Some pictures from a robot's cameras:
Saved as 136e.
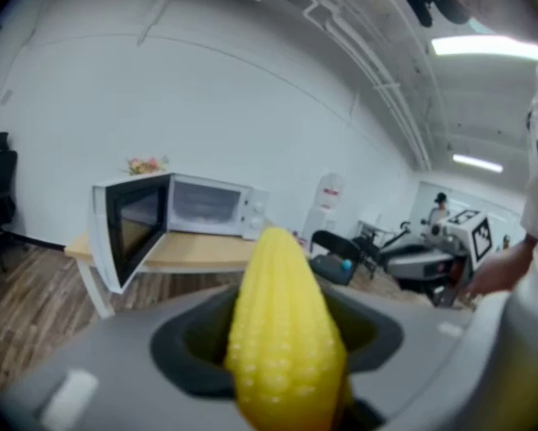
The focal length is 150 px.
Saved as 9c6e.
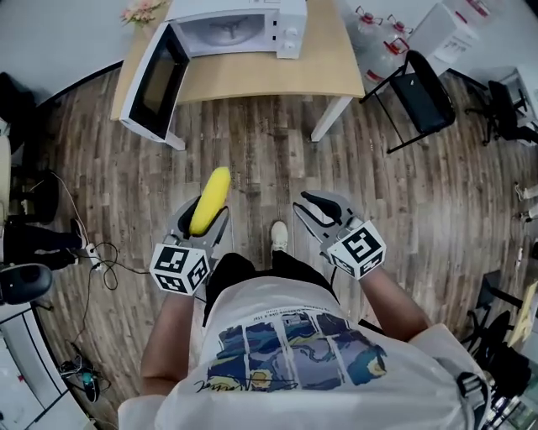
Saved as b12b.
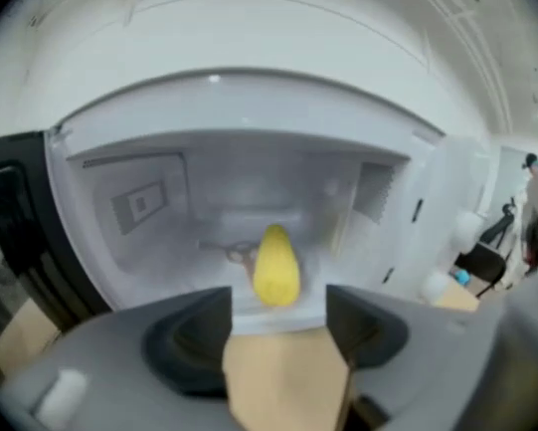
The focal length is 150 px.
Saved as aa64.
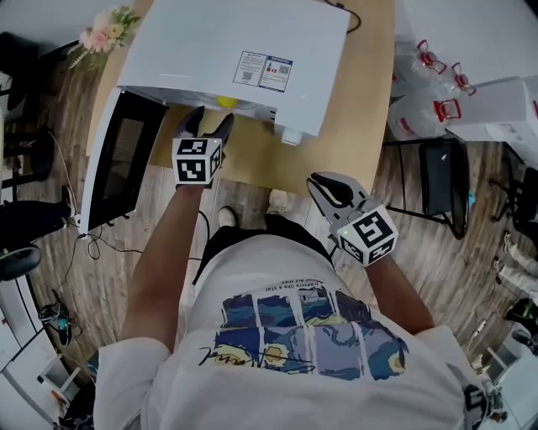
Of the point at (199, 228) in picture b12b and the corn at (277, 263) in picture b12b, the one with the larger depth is the point at (199, 228) in picture b12b.
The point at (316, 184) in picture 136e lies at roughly 1.8 metres from the camera.
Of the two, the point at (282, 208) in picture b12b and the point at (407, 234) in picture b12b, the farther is the point at (282, 208) in picture b12b.
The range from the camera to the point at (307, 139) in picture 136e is 1.6 metres.
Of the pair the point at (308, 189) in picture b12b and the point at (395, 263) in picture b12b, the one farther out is the point at (308, 189) in picture b12b.
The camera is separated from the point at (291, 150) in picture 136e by 1.5 metres.
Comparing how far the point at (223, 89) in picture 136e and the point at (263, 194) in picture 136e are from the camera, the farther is the point at (223, 89) in picture 136e.
